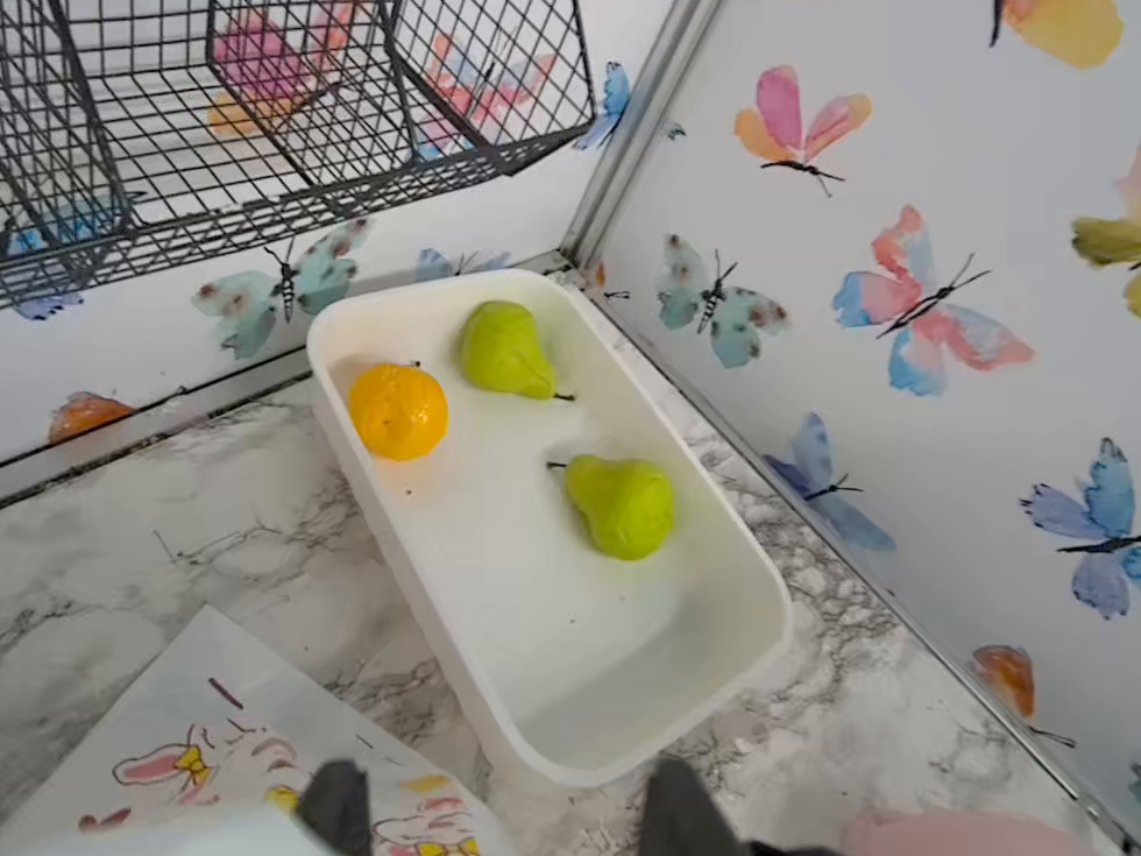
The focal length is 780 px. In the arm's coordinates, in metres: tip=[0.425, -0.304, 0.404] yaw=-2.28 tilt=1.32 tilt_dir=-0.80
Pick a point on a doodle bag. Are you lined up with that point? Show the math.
Doodle bag: pixel (203, 743)
Going straight down, the gripper lands: below the image
Offset right in the image ≈ -0.040 m
Offset up in the image ≈ 0.145 m
Image right, in the arm's axes = (cos(yaw), sin(yaw)) = (cos(-2.28), sin(-2.28)) = (-0.651, -0.759)
Image up, in the arm's axes = (-sin(yaw), cos(yaw)) = (0.759, -0.651)
Move = offset right × image right + offset up × image up = -0.040 × (-0.651, -0.759) + 0.145 × (0.759, -0.651) = (0.136, -0.064) m
New position = tip + move = (0.425, -0.304) + (0.136, -0.064) = (0.561, -0.368) m
Length of the move = √(0.136² + (-0.064)²) = 0.150 m
Lined up (within 0.02 m)? 0.150 ≥ 0.02, so no
